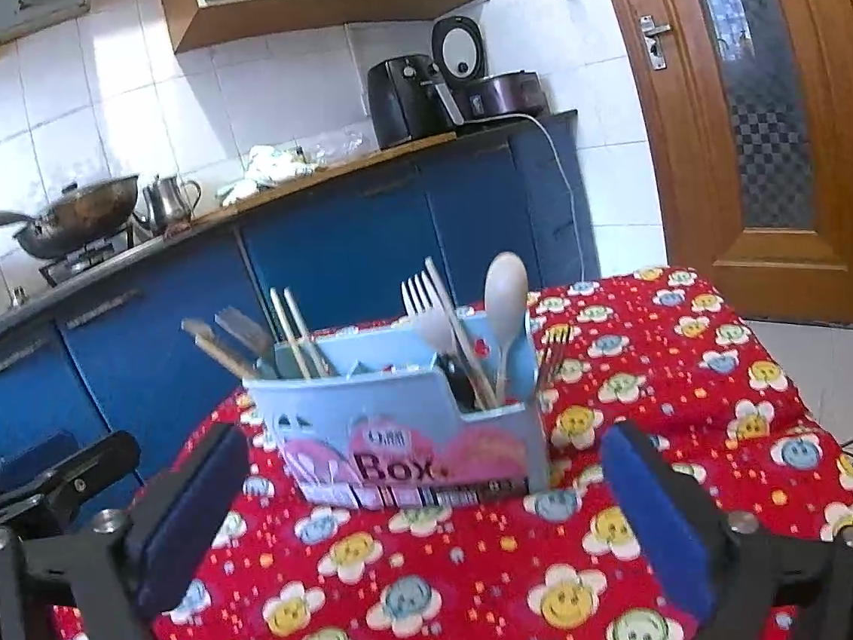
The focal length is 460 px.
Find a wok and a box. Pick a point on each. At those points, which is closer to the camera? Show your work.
Wok: pixel (88, 213), depth ~ 73.3 cm
Box: pixel (368, 438), depth ~ 27.7 cm
Comparison: 27.7 < 73.3
Closer: box
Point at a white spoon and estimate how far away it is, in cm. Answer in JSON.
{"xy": [506, 281], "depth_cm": 28.0}
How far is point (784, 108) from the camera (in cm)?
97.0
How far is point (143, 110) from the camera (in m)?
1.06
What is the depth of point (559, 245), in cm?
151.1
